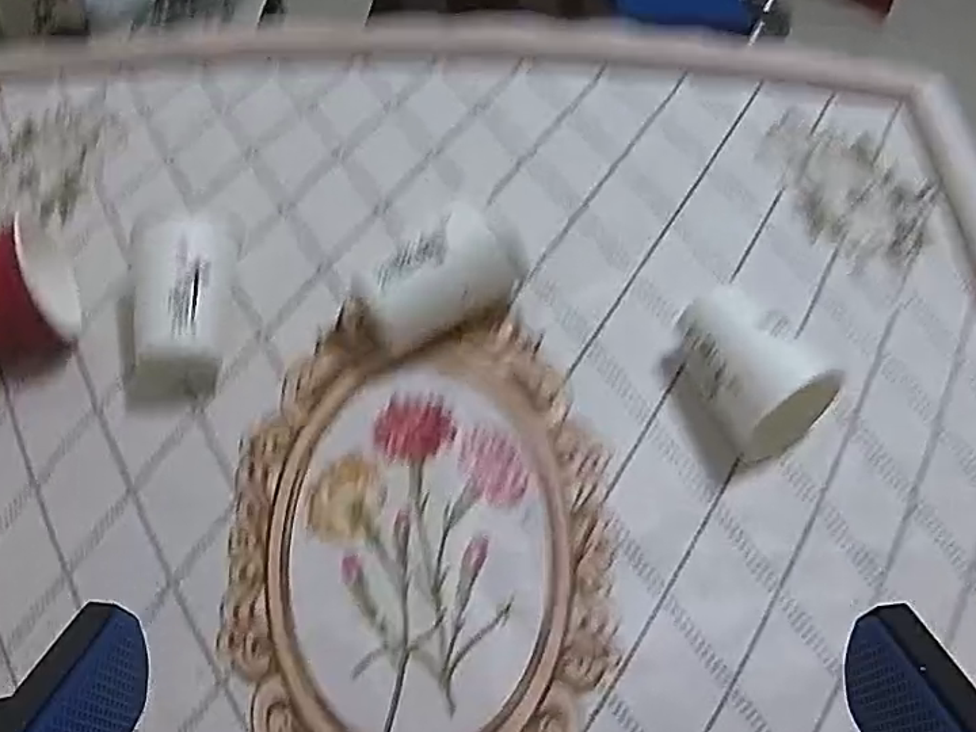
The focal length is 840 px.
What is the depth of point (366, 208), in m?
0.567
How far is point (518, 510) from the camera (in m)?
0.465
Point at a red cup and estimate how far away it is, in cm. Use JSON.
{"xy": [10, 302], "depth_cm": 43.9}
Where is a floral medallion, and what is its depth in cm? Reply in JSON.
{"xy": [416, 597], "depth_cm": 43.7}
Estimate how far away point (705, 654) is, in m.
0.427
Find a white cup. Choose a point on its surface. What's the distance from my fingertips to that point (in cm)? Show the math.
Where the fingertips would meet: pixel (504, 601), depth ≈ 12.9 cm
White cup: pixel (762, 382), depth ≈ 44.4 cm
Forward = object depth - fingertip depth = 44.4 - 12.9 = 31.5 cm
Right of the fingertips ≈ 14.4 cm
Down from the fingertips ≈ -3.0 cm
Total distance = √(forward² + right² + down²) = √(31.5² + 14.4² + (-3.0)²) = 34.8 cm
